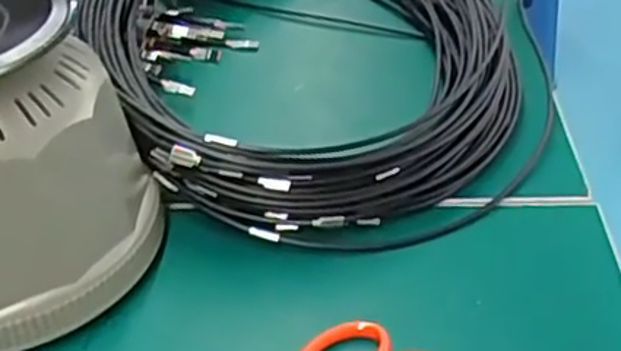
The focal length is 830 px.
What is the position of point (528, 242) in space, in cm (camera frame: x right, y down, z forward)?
(12.7, 3.9, 47.8)

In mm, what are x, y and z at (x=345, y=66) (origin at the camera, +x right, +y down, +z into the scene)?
(27, -82, 627)

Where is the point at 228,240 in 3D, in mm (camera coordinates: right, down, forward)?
(-45, 36, 480)

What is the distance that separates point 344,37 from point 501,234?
24.7cm

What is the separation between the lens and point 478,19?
0.62 metres

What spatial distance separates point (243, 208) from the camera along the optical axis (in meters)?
0.47

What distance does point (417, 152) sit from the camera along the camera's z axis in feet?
1.57

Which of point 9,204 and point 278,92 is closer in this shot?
point 9,204

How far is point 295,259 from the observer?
1.534 ft

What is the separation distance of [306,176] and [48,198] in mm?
138

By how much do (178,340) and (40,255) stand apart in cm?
10.1

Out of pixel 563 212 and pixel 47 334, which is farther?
pixel 563 212

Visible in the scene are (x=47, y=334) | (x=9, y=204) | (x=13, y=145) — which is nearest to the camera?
(x=13, y=145)

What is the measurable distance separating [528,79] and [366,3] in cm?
17.7

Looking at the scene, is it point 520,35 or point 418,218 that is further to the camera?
point 520,35

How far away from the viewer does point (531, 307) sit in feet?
1.45

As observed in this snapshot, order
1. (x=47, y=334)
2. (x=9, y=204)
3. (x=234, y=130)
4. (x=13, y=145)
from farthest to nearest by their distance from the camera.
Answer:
1. (x=234, y=130)
2. (x=9, y=204)
3. (x=47, y=334)
4. (x=13, y=145)

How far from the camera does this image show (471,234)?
48.1 centimetres

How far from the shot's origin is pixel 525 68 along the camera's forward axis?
59.8cm

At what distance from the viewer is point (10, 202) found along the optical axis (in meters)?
0.47

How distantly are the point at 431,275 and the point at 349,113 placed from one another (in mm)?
171

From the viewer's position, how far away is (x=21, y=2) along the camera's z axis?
413 mm

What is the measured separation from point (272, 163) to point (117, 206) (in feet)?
0.30
